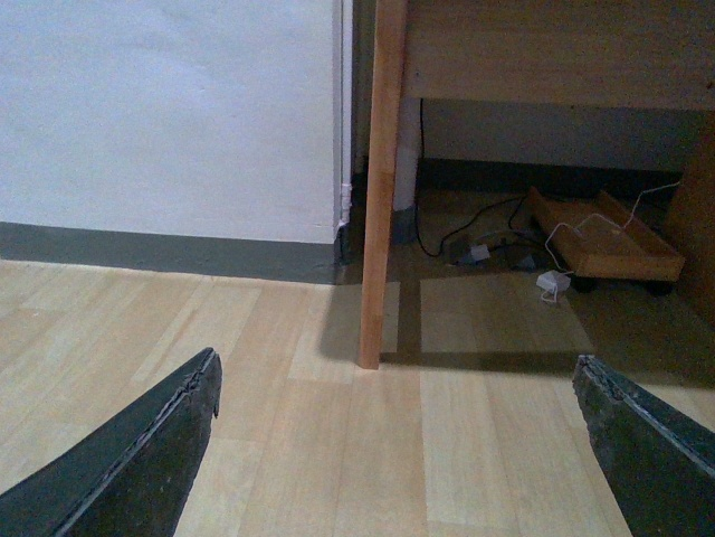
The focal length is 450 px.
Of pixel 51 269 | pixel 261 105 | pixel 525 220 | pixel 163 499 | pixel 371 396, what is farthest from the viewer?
pixel 525 220

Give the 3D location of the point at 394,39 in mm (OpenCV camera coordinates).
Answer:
(48, -299, 564)

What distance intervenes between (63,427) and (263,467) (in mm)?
332

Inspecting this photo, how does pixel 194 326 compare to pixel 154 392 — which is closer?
pixel 154 392

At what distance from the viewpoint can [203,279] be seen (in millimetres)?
1125

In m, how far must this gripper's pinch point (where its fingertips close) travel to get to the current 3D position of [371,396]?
0.702

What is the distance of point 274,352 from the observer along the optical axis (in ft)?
2.858

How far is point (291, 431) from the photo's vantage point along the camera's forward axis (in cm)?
71.2

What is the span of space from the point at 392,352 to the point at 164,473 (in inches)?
31.98

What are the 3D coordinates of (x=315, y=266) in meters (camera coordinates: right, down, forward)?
(-0.102, -0.020, 1.105)

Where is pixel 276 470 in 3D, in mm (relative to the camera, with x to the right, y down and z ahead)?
(-117, 285, 648)

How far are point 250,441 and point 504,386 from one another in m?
0.450

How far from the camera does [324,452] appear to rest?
677 millimetres

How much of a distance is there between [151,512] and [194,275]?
111.9cm

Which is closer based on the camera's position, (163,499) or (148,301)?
(163,499)

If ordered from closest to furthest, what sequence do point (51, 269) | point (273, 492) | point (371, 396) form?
1. point (273, 492)
2. point (371, 396)
3. point (51, 269)

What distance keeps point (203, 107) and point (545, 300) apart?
86.9 centimetres

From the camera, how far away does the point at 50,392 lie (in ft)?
2.511

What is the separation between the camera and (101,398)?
0.755 meters

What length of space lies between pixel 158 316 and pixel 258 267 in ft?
0.871

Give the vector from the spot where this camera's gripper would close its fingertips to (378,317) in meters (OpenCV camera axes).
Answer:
(0.025, 0.045, 0.605)

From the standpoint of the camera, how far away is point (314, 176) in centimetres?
98.8

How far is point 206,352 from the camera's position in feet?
0.317

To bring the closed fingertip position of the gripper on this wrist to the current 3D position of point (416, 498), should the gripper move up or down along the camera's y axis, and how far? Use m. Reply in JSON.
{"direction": "down", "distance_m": 0.287}

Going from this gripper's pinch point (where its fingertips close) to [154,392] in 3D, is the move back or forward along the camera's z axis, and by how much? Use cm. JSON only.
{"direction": "back", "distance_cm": 2.0}

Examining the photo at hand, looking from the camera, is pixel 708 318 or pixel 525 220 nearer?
pixel 708 318

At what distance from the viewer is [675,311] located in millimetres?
1014
